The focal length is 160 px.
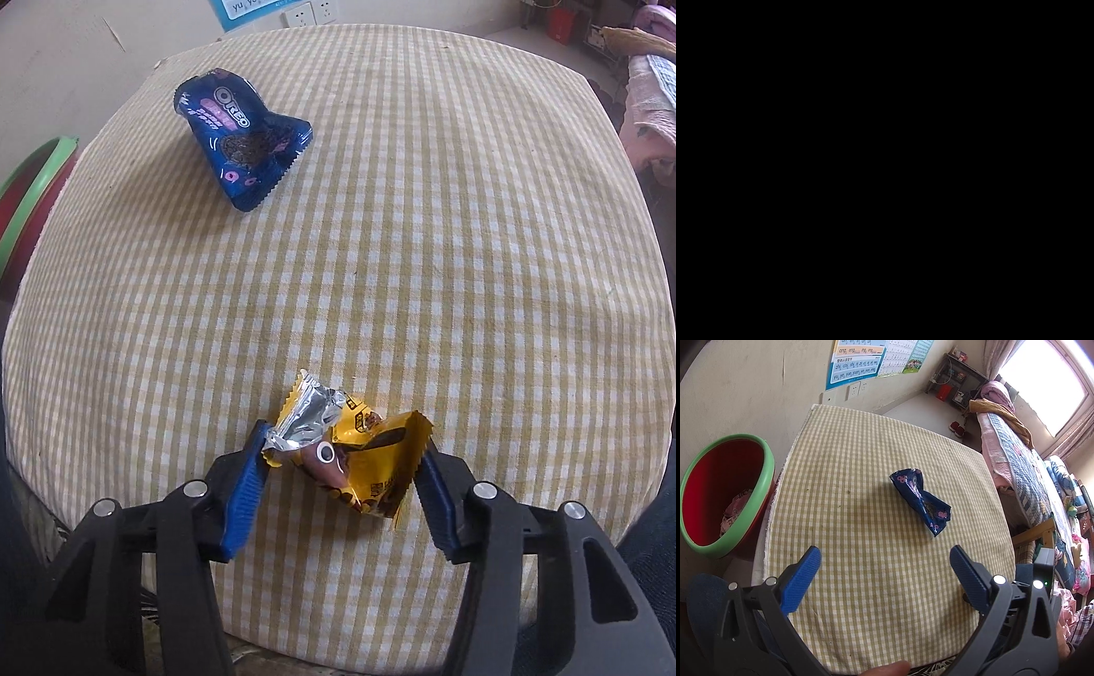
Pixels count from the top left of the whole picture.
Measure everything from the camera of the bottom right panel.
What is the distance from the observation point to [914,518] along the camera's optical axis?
26.3 centimetres

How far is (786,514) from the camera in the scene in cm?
19.8

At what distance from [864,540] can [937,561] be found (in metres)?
0.124

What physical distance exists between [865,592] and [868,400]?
3.273 feet

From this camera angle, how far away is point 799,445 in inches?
10.15

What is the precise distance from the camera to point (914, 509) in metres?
0.268

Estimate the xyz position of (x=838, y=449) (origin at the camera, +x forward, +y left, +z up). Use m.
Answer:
(0.279, 0.089, 0.099)

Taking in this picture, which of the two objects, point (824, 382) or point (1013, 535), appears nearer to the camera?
point (824, 382)

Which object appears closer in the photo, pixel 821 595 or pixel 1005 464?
pixel 821 595

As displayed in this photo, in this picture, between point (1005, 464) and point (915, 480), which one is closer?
point (915, 480)

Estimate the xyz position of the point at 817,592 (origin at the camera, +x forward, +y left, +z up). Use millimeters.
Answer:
(167, 88, -115)

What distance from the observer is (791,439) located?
0.510 meters

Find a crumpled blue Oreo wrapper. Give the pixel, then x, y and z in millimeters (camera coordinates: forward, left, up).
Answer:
(920,501), at (243, -54, 1)

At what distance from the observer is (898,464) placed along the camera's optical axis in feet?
1.016

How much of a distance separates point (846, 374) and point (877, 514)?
63.8 centimetres

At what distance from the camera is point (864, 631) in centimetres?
15.8

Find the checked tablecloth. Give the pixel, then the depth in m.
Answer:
[861, 469], 0.277 m

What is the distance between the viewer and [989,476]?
418mm

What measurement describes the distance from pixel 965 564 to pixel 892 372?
1.144 metres
